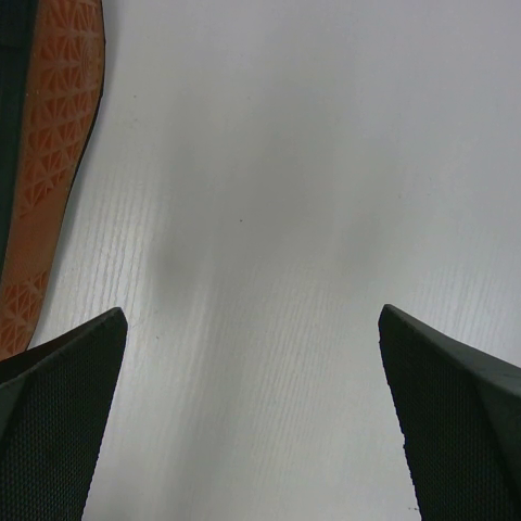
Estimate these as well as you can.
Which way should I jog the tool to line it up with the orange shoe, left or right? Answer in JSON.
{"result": "left"}
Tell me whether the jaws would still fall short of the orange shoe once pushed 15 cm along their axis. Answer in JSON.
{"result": false}
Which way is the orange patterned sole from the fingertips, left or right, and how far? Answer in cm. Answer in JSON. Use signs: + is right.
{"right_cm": -8.7}
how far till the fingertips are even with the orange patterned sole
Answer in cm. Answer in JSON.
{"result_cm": 12.4}
